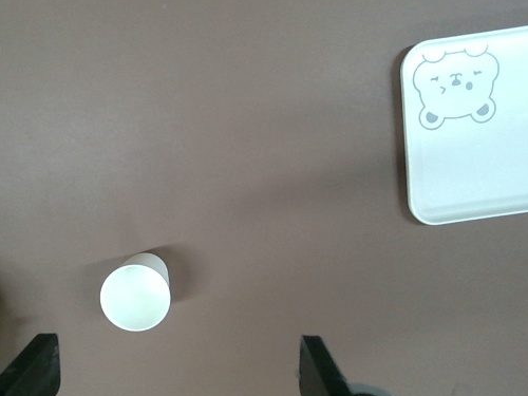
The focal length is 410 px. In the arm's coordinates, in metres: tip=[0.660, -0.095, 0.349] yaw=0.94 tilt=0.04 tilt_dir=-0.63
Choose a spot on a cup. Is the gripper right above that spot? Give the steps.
Cup: pixel (135, 297)
Where the gripper would land: (197, 215)
Gap right in the image ≈ -0.067 m
Gap up in the image ≈ -0.076 m
Image right, in the arm's axes = (cos(yaw), sin(yaw)) = (cos(0.94), sin(0.94)) = (0.590, 0.808)
Image up, in the arm's axes = (-sin(yaw), cos(yaw)) = (-0.808, 0.590)
Move = gap right × image right + gap up × image up = -0.067 × (0.590, 0.808) + (-0.076) × (-0.808, 0.590) = (0.022, -0.099) m
Target = tip + move = (0.660, -0.095) + (0.022, -0.099) = (0.682, -0.194) m
Length of the move = √(0.022² + (-0.099)²) = 0.101 m
Lined up (within 0.02 m)? 0.101 ≥ 0.02, so no
